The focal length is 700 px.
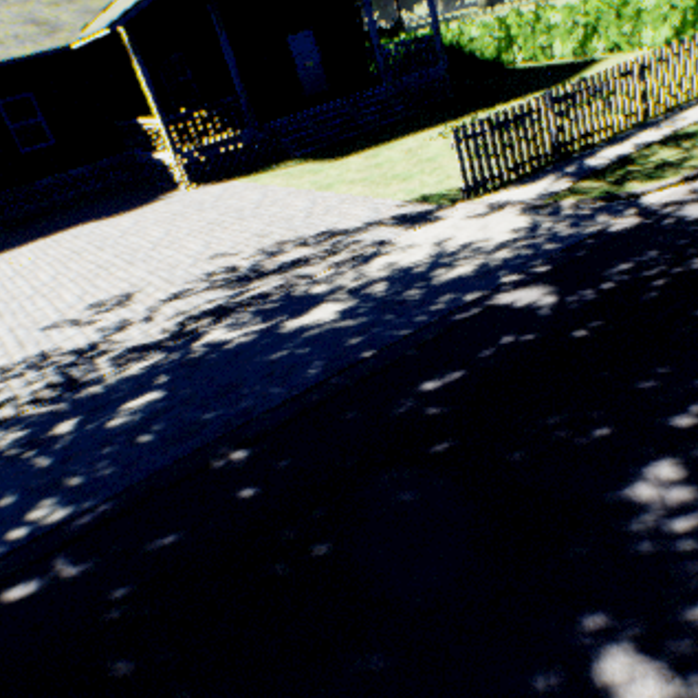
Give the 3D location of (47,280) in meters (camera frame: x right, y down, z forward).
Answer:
(-6.14, -1.42, 15.61)

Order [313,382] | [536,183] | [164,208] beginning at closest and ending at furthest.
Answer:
[313,382]
[536,183]
[164,208]

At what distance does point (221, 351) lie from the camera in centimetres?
916

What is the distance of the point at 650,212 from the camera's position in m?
9.27

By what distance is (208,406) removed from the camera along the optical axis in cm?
781

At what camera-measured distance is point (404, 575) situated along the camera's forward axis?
471 centimetres

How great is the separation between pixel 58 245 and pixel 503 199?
12.2 metres

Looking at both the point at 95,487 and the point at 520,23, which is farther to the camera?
the point at 520,23

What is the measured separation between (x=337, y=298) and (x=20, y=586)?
5108 millimetres

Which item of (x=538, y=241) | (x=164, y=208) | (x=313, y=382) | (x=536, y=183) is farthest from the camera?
(x=164, y=208)

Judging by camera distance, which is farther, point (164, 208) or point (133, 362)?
point (164, 208)

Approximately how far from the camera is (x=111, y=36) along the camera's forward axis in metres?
23.4

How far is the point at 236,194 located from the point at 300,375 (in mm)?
11832

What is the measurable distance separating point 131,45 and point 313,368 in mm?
15071

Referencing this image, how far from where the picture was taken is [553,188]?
11247 millimetres

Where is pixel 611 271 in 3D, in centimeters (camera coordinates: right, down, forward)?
(309, -91, 792)

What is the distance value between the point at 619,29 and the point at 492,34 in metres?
6.41

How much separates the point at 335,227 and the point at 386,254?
253cm

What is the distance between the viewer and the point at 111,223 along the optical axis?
19.7 meters

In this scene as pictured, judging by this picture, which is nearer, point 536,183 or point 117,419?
point 117,419

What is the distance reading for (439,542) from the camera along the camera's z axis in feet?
16.0

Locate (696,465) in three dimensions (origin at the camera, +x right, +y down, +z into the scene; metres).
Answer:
(2.48, 0.83, 4.71)

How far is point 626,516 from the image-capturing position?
452 cm
